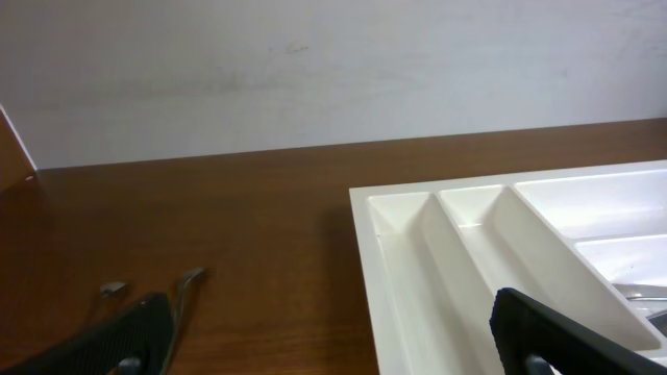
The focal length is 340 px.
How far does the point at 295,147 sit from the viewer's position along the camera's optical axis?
0.623m

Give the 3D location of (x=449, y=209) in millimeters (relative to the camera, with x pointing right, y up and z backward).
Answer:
(129, -24, -379)

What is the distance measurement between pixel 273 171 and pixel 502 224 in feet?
1.121

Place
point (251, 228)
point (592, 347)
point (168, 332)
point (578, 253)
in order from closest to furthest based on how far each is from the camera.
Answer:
1. point (592, 347)
2. point (168, 332)
3. point (578, 253)
4. point (251, 228)

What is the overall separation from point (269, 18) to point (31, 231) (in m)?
0.448

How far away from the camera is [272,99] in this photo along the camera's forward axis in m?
0.580

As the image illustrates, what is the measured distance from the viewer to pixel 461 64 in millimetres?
562

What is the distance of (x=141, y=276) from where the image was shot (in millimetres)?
356

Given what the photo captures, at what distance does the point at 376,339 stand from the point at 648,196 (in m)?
0.381

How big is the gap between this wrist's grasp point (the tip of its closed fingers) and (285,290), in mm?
243

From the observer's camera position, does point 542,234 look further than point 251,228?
No

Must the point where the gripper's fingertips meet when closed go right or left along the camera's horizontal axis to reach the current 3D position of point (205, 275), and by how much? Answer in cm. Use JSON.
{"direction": "left", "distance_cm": 13.3}

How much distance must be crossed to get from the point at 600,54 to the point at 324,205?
53.6 cm

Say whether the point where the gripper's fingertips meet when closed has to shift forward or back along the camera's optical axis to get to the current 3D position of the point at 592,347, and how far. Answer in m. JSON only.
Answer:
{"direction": "back", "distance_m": 0.034}

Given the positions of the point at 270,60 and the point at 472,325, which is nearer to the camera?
the point at 472,325

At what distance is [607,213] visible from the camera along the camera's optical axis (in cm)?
38.5

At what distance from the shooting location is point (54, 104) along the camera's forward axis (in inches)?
22.67

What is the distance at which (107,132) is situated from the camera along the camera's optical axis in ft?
1.974

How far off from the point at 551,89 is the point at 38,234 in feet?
2.678

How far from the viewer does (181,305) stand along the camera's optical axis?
31.7 cm

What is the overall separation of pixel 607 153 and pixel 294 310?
0.527 metres

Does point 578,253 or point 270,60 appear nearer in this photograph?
point 578,253

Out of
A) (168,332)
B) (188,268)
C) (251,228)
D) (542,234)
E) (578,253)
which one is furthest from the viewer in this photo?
(251,228)

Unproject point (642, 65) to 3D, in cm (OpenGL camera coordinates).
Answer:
(52.6, 21.1, -57.3)

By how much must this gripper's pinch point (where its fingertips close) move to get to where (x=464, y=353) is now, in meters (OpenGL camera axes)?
(0.101, -0.094, -0.164)

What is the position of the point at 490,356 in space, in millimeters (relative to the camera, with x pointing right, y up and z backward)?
(116, -126, -251)

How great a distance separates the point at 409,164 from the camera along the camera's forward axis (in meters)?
0.533
